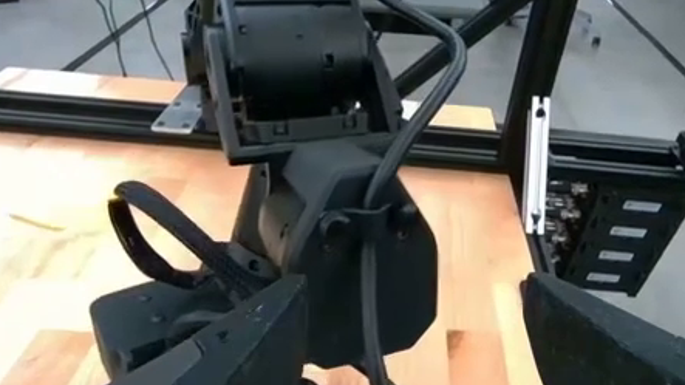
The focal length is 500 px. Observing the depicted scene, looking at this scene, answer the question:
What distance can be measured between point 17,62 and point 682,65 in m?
3.886

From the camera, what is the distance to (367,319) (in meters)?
0.170

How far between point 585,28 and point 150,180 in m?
3.714

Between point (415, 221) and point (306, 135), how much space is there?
0.217 feet

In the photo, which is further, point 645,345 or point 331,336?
point 331,336

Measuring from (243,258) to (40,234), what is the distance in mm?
381

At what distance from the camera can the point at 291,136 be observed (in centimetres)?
21.2

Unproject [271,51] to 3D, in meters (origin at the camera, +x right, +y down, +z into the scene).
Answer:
(-0.029, -0.058, 0.212)

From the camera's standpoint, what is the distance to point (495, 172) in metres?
0.605

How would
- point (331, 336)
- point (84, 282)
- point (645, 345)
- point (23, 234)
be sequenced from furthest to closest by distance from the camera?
point (23, 234) → point (84, 282) → point (331, 336) → point (645, 345)

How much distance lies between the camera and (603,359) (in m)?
0.073

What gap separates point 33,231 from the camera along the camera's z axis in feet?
1.659

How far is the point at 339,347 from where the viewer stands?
17.9cm

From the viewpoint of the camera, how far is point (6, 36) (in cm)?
320.2

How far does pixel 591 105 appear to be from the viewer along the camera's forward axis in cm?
258.1

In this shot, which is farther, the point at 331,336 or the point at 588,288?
the point at 588,288

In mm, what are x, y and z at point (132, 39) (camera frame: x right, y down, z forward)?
(-1280, -933, 3183)

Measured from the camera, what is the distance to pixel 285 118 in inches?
8.77

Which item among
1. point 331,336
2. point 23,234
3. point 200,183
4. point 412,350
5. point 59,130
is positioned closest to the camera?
point 331,336

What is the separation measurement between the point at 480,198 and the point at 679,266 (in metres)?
1.464

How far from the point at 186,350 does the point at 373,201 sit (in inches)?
4.10

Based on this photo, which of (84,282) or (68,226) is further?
(68,226)

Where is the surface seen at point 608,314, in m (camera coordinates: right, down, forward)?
(0.044, 0.020, 0.080)
